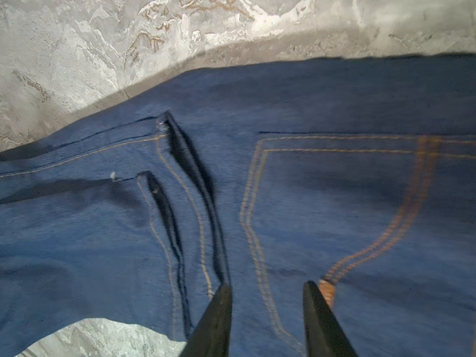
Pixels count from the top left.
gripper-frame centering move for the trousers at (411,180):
right by 0.075 meters, then up by 0.028 meters
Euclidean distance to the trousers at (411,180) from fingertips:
0.088 meters
